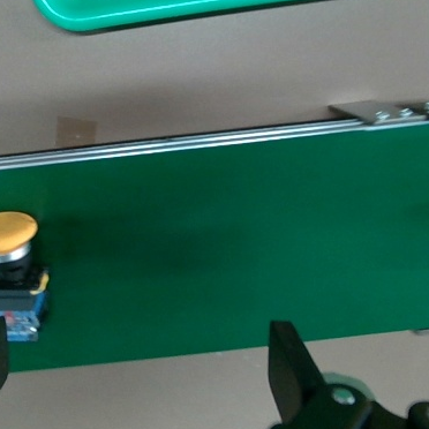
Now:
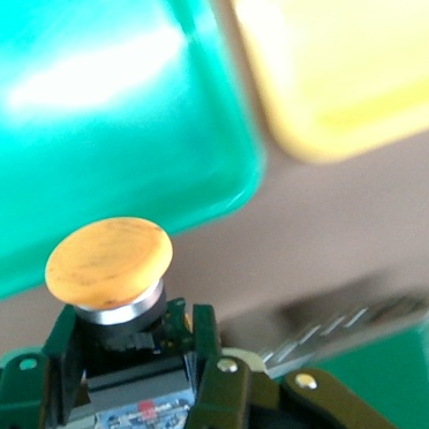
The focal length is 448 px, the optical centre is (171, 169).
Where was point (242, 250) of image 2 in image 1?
[374, 37]
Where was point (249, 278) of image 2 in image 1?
[372, 66]
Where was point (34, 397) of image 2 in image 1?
on the gripper
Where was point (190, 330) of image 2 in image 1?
on the gripper
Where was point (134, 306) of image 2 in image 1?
moved
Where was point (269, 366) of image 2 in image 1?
[396, 117]
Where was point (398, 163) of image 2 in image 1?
out of view
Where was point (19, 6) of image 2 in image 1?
out of view
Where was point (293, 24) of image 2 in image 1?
out of view
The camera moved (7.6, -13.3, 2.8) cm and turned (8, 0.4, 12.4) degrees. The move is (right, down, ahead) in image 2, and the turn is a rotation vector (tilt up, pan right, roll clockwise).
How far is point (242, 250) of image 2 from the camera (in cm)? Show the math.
Match in image 1: (374, 37)
Lens distortion: small
Without the rotation = (374, 37) rotated by (-8, -0.4, -12.4) degrees = (338, 64)
Disparity in y = 64 - 250 = -186 px
Pixels from centre = 64 - 169 = -105 px
Depth = (focal length * move down - pixels from centre * move ahead) / disparity = (448 * (-13.3) - (-105) * 2.8) / (-186) = (-5958.4 - (-294)) / (-186) = -5664.4 / (-186) = 30.5 cm
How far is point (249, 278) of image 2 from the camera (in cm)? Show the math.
Match in image 1: (372, 66)
Lens distortion: small
Without the rotation = (372, 66) rotated by (-8, -0.4, -12.4) degrees = (343, 91)
Disparity in y = 91 - 278 = -187 px
Pixels from centre = 91 - 169 = -78 px
Depth = (focal length * move down - pixels from centre * move ahead) / disparity = (448 * (-13.3) - (-78) * 2.8) / (-187) = (-5958.4 - (-218.4)) / (-187) = -5740 / (-187) = 30.7 cm
